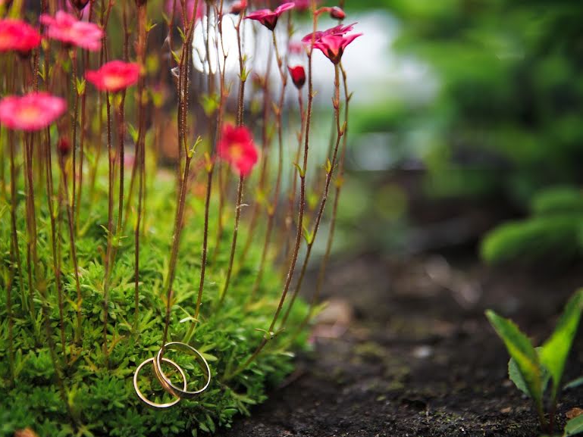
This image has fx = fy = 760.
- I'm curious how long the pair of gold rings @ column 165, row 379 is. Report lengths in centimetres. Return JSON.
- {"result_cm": 3.1}
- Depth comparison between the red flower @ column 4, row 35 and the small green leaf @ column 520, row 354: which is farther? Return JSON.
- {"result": "small green leaf"}
